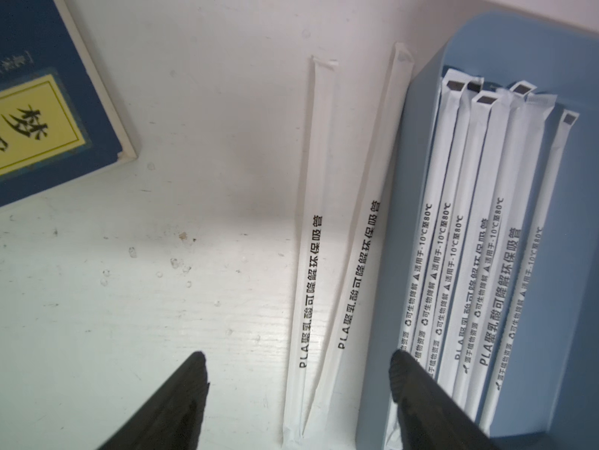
Measured left/right from the fingertips, the dark blue book at column 9, row 117 sits 13 cm to the left.
To line the gripper up with the dark blue book at column 9, row 117 in its own frame, it must move 8 cm up.
